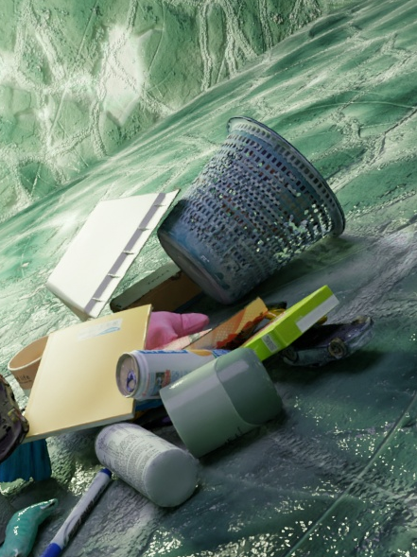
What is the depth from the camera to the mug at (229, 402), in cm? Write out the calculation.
Opposite edges: (173, 426), (269, 375)
Real size across the view ≈ 11.4 cm
Apparent size = √((269 − 173)² + (426 − 375)²) = 109 px
Focal length ≈ 870 px
Depth = focal length × real size ÷ apparent size = 870 × 11.4 ÷ 109 = 91.0 cm
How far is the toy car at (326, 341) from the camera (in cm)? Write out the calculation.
Opposite edges: (279, 357), (373, 325)
Real size across the view ≈ 10.6 cm
Apparent size = √((373 − 279)² + (357 − 325)²) = 99 px
Depth = focal length × real size ÷ apparent size = 870 × 10.6 ÷ 99 = 93.2 cm
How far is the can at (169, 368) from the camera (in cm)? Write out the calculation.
Opposite edges: (120, 356), (226, 352)
Real size across the view ≈ 11.7 cm
Apparent size = √((226 − 120)² + (356 − 352)²) = 106 px
Depth = focal length × real size ÷ apparent size = 870 × 11.7 ÷ 106 = 96.0 cm
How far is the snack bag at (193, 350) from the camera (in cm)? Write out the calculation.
Opposite edges: (120, 391), (271, 312)
Real size across the view ≈ 20.7 cm
Apparent size = √((271 − 120)² + (391 − 312)²) = 170 px
Depth = focal length × real size ÷ apparent size = 870 × 20.7 ÷ 170 = 105.9 cm
